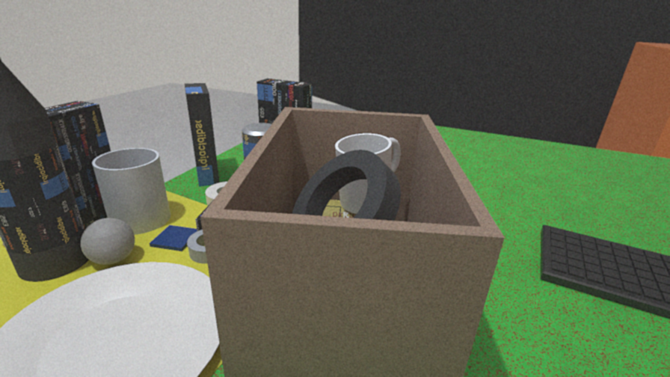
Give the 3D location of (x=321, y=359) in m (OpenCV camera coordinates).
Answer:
(-0.011, 0.140, 0.297)

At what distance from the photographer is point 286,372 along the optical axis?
1.005 ft

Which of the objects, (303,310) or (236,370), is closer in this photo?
(303,310)

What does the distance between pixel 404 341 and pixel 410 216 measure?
0.850ft

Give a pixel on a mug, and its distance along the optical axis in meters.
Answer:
(133, 188), 0.482 meters

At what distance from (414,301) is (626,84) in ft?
8.25

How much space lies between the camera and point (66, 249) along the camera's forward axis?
0.42 metres

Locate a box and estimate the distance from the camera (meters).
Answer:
[202, 133], 0.613 meters

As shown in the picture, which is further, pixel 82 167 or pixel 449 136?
pixel 449 136

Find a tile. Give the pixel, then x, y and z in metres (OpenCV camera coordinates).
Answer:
(173, 238), at (-0.222, 0.068, 0.496)

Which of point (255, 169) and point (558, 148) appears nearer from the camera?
point (255, 169)

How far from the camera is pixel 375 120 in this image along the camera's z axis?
0.50 metres

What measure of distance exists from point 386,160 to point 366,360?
218 millimetres

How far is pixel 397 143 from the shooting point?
478mm

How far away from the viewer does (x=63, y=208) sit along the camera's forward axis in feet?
1.35

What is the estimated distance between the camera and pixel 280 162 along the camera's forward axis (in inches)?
17.33

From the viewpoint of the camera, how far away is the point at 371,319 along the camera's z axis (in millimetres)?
273

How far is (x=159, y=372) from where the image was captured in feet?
1.03

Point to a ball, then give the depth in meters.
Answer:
[108,241], 0.423 meters

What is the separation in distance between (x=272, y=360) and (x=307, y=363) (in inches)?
1.16

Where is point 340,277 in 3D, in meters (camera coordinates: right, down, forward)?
(0.004, 0.063, 0.257)
